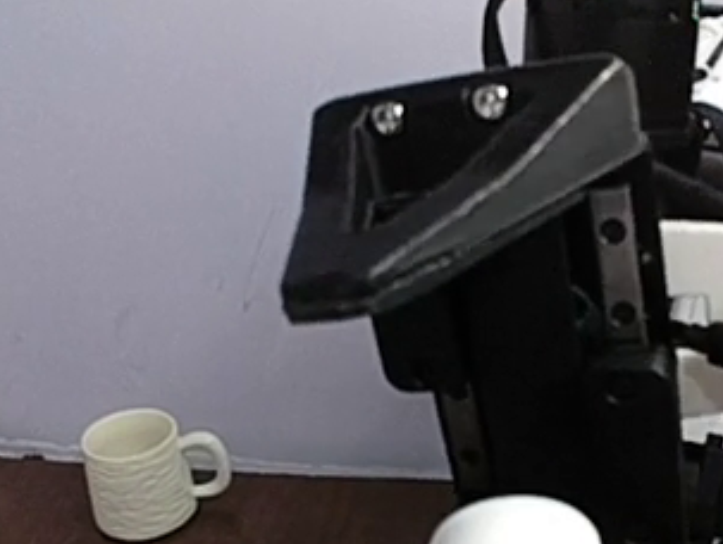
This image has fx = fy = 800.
(1) What depth would a depth sensor at the camera report for pixel 325,141? [centimetres] Tell me briefly.
Solution: The camera is 16.0 cm from pixel 325,141.
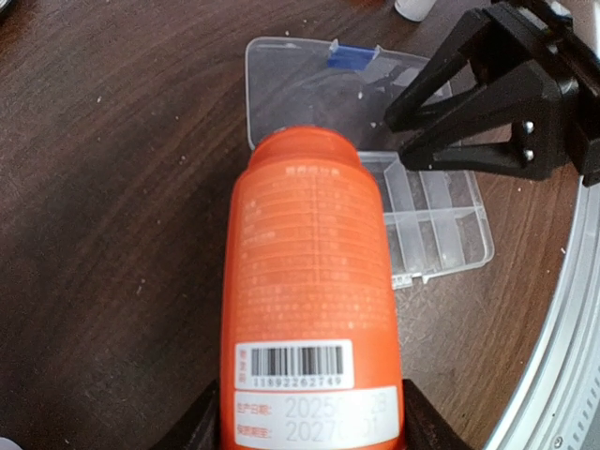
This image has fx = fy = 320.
(2) What depth would a depth sensor at the camera report for the orange bottle at 309,281? [centimetres] Tell me briefly.
Solution: The camera is 7.1 cm from the orange bottle at 309,281.
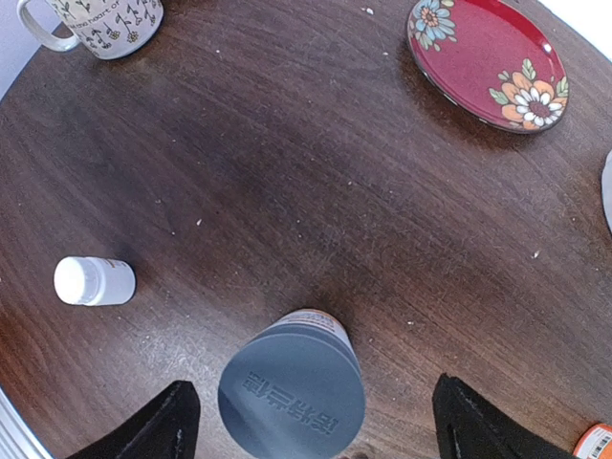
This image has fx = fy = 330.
(3) What depth would a depth sensor at the camera report for pixel 412,137? [centimetres] Tell me briefly.
Solution: The camera is 22.5 cm from pixel 412,137.
